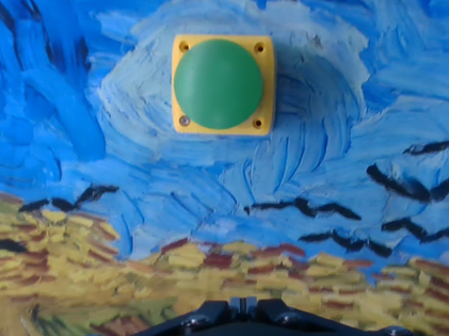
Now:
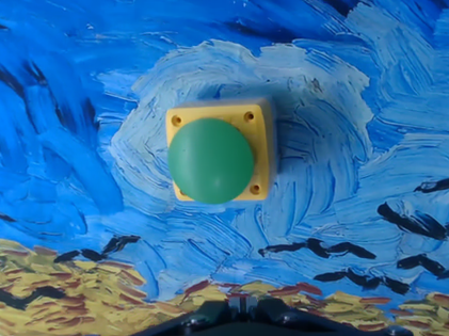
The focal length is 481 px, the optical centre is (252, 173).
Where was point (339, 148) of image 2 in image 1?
[334, 106]
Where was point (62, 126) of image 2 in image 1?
[50, 64]
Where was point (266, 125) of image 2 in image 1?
[274, 60]
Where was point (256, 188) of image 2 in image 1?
[258, 123]
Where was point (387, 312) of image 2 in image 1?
[369, 276]
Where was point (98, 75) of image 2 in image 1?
[97, 14]
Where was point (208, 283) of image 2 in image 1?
[187, 241]
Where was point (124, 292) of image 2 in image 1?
[93, 248]
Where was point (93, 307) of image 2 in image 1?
[56, 264]
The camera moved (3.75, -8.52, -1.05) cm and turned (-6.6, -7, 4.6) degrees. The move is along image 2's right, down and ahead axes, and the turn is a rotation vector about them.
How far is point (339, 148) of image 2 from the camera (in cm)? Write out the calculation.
In image 1: (334, 106)
Lens distortion: small
With the camera's turn undone = (334, 106) rotated by (6.6, 7, -4.6) degrees = (391, 36)
Shift in y = 36 - 148 = -112 px
Pixels from centre = 36 - 173 = -137 px
Depth = (focal length * move down - pixels from centre * move ahead) / shift = (481 * (-8.52) - (-137) * (-1.05)) / (-112) = (-4098.12 - 143.85) / (-112) = -4241.97 / (-112) = 37.9 cm
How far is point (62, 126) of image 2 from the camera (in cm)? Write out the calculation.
In image 1: (50, 64)
Lens distortion: small
With the camera's turn undone = (50, 64) rotated by (6.6, 7, -4.6) degrees = (101, 24)
Shift in y = 24 - 126 = -102 px
Pixels from centre = 24 - 173 = -149 px
Depth = (focal length * move down - pixels from centre * move ahead) / shift = (481 * (-8.52) - (-149) * (-1.05)) / (-102) = (-4098.12 - 156.45) / (-102) = -4254.57 / (-102) = 41.7 cm
